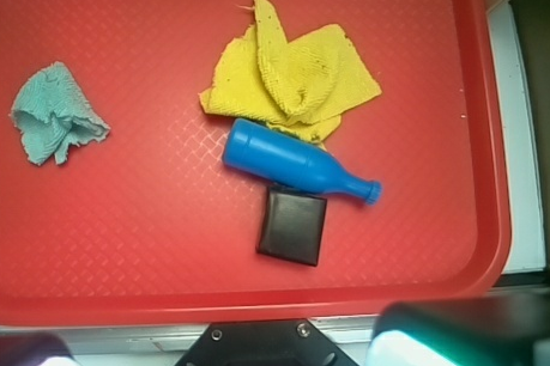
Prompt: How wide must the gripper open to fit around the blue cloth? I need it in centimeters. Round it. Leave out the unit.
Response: 6

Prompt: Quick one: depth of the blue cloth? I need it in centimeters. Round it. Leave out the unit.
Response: 26

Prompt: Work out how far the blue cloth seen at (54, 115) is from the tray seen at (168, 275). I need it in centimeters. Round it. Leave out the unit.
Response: 13

